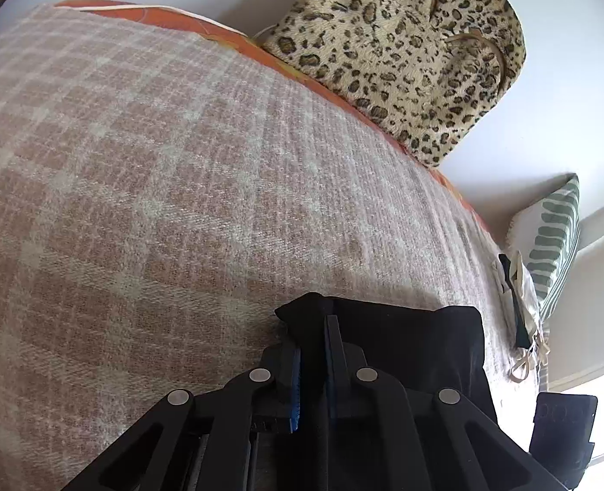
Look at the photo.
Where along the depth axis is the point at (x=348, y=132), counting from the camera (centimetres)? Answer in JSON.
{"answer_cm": 27.5}
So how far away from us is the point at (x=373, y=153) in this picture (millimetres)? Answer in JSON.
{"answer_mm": 290}
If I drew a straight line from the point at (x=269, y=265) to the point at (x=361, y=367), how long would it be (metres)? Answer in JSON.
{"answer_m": 0.073}
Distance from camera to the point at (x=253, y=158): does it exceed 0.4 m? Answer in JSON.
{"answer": false}
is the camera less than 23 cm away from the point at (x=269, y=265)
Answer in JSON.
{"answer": true}
